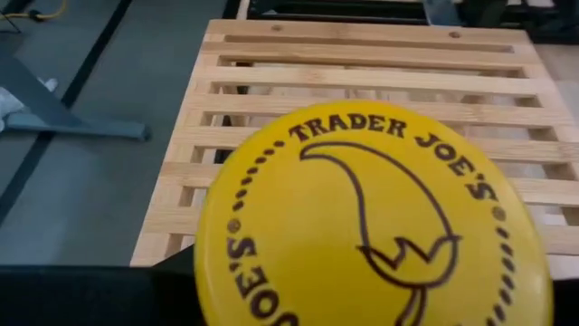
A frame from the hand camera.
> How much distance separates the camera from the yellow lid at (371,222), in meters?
0.058 m
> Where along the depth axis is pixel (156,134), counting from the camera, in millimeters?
1545 mm
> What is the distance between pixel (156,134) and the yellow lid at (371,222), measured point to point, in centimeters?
167.0 cm
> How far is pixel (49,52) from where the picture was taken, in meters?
1.948 m
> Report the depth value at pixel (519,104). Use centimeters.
20.5 cm
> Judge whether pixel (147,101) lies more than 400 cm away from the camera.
no
